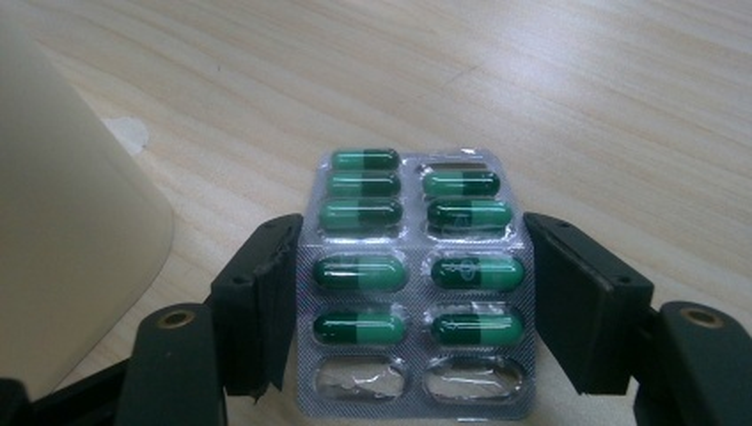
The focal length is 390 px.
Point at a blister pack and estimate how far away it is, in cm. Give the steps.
Location: (415, 291)
Endpoints: (298, 283), (532, 283)
Span in pixels = 532 - 298 = 234 px
Actual span ≈ 5.0 cm
Depth = focal length * actual span / span in pixels = 390 * 5.0 / 234 = 8.3 cm
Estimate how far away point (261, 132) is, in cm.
13.5
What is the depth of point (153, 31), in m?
0.16
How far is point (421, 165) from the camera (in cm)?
9.9
